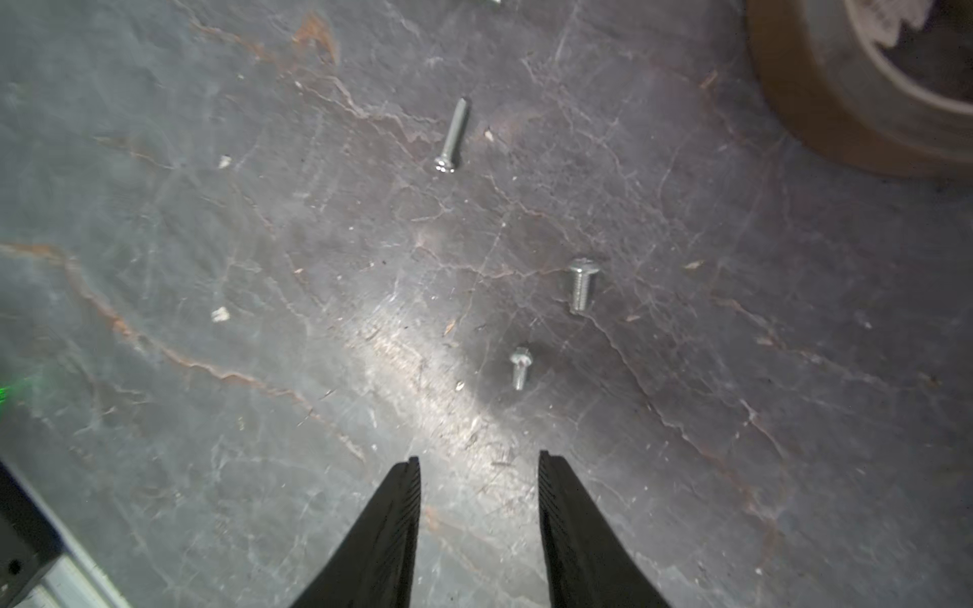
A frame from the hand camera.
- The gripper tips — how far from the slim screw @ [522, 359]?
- Roughly 43 millimeters.
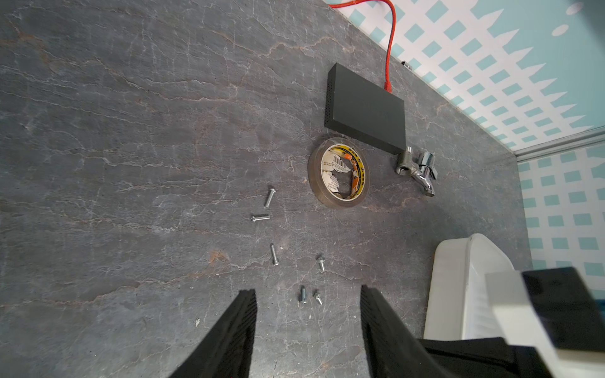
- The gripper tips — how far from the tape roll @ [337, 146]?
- Roughly 247 millimeters.
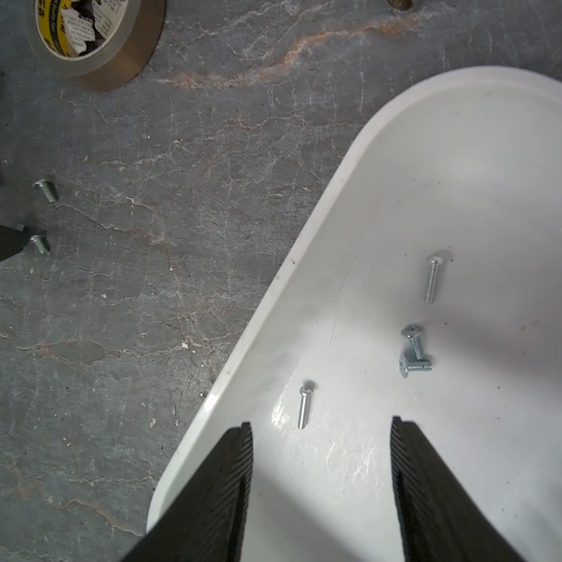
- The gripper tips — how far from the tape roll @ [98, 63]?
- Roughly 257 millimeters.
